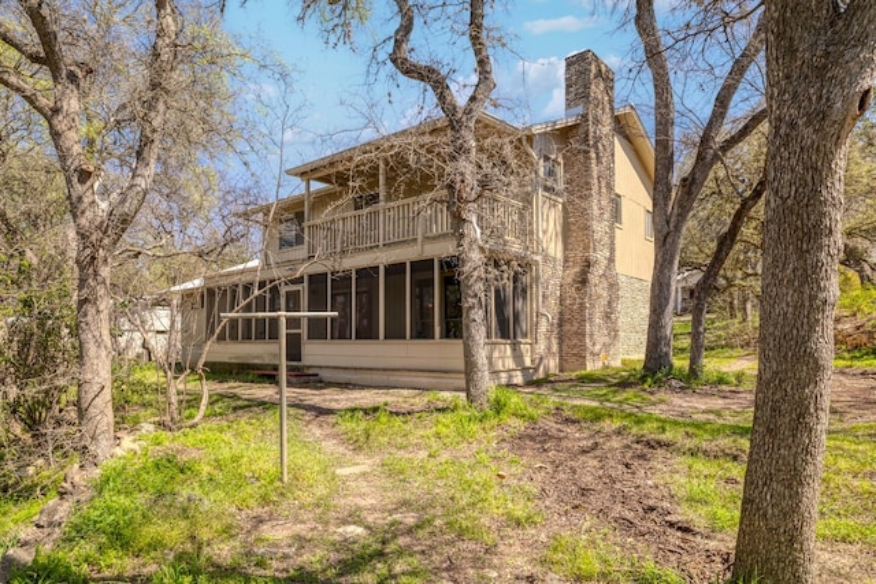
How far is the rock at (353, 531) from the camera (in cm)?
478.9
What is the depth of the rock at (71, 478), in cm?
601.2
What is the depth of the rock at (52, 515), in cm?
516.8
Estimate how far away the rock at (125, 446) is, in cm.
681.4
